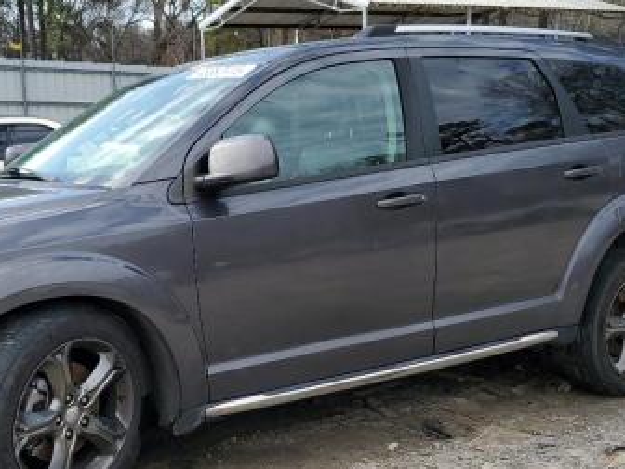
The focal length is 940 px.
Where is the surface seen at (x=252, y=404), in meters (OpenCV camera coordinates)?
(-0.23, 0.66, 3.63)

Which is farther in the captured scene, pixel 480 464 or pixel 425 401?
pixel 425 401

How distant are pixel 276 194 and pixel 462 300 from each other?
3.52ft

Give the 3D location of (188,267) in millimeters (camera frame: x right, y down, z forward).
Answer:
(-460, 121, 3470)

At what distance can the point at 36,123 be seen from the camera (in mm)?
11523

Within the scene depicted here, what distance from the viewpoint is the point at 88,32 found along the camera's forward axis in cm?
4626

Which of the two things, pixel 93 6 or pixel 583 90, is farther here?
pixel 93 6

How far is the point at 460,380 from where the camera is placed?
5164 mm

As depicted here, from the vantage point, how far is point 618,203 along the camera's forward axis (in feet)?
15.7

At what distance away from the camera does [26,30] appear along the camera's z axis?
45.4 metres

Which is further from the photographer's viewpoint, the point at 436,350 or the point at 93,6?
the point at 93,6

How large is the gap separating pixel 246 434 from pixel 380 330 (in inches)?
31.7

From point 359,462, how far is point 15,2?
45.4 m

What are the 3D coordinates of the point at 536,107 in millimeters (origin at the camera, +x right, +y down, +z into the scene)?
(1055, -600, 4688)

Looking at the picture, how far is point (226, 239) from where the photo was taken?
140 inches

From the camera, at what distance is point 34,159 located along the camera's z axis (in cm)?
426

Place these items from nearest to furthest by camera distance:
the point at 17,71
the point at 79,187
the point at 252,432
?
1. the point at 79,187
2. the point at 252,432
3. the point at 17,71

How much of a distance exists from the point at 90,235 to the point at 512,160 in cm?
207

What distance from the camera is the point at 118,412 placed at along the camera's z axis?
340 cm

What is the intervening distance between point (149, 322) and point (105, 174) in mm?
681

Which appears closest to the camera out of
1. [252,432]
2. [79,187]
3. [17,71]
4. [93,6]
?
[79,187]

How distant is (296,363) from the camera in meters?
3.76

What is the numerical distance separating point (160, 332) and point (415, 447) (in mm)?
1376
